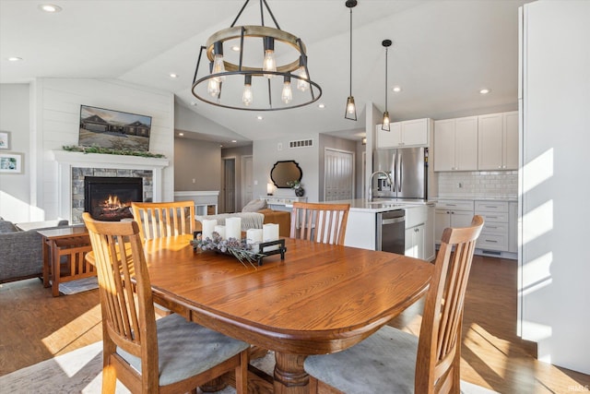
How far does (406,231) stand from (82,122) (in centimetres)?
558

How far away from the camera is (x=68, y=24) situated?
3.39 meters

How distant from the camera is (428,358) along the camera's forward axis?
94 centimetres

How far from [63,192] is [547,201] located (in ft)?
21.1

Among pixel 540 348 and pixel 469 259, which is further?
pixel 540 348

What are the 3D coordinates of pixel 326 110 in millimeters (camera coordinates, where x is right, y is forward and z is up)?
(661, 6754, 1800)

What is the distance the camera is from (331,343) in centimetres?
84

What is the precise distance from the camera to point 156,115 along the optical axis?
6703 mm

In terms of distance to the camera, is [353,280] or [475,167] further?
[475,167]

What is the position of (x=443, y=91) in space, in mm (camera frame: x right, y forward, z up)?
(2352, 5137, 1660)

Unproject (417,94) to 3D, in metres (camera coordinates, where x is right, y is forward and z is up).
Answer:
(2.00, 5.33, 1.68)

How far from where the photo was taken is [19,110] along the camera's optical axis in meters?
5.41

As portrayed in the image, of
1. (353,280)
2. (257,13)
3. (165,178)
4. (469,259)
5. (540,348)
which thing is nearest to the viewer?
(469,259)

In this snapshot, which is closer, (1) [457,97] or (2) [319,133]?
(1) [457,97]

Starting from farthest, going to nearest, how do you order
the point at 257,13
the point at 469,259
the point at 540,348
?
the point at 257,13
the point at 540,348
the point at 469,259

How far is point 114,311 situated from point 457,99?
18.4ft

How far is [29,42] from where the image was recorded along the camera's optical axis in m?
3.71

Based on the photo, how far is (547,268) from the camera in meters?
2.06

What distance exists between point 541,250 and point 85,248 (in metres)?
4.02

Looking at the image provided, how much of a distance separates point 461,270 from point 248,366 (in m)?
1.07

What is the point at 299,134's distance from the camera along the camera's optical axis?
8414 mm

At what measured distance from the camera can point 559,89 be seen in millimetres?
2031

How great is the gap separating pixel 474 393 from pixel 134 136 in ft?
21.3
